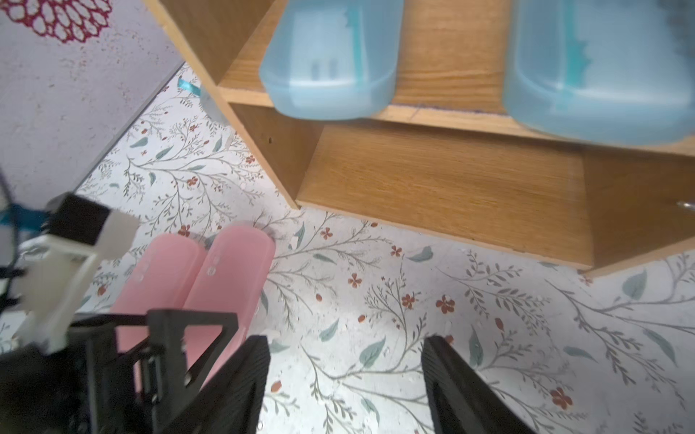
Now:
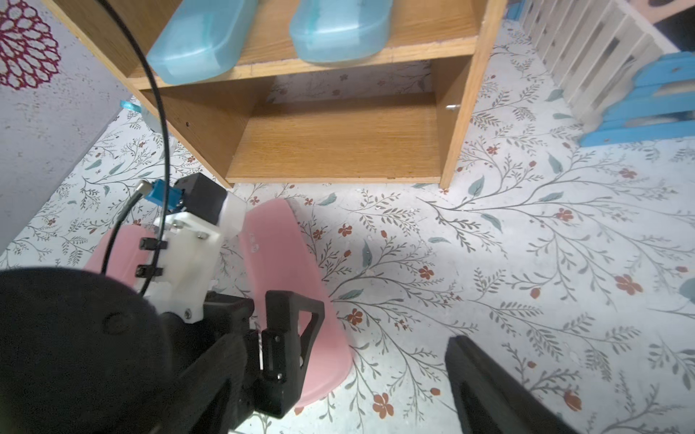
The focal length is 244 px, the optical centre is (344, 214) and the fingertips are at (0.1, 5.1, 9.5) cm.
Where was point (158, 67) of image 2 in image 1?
[275, 92]
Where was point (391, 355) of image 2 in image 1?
out of view
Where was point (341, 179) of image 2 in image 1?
[447, 235]
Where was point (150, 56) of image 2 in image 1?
[264, 72]
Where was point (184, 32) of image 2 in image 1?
[318, 39]
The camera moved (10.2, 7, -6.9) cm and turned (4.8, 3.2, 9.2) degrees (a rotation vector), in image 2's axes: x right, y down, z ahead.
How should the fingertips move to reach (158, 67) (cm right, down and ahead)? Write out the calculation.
Match in image 1: (275, 92)
Lens distortion: small
With the camera's turn undone = (275, 92) rotated by (-4.8, -3.2, -9.2) degrees = (246, 128)
Parallax in x = 246 − 158 = 88 px
Pixels from centre = 246 − 344 = -98 px
Depth = (focal length × move right − pixels from centre × move ahead) ÷ parallax = (244 × 10.2 − (-98) × (-6.9)) ÷ 88 = (2488.8 − 676.2) ÷ 88 = 1812.6 ÷ 88 = 20.6 cm
Right of the camera ≈ -15.8 cm
Down from the camera ≈ -11.6 cm
Offset = (right, down, depth) − fingertips = (-15.8, -11.6, 20.6) − (0.1, 5.1, 9.5) = (-15.9, -16.7, 11.1) cm
Between the fingers? no
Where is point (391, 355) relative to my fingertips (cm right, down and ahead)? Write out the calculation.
Match in image 1: out of view, so can't triangulate
Depth by eye ≈ 23.9 cm
Right of the camera ≈ 4.7 cm
Down from the camera ≈ 12.9 cm
Offset = (right, down, depth) − fingertips = (4.7, 12.9, 23.9) − (0.1, 5.1, 9.5) = (4.6, 7.8, 14.4) cm
Between the fingers? no
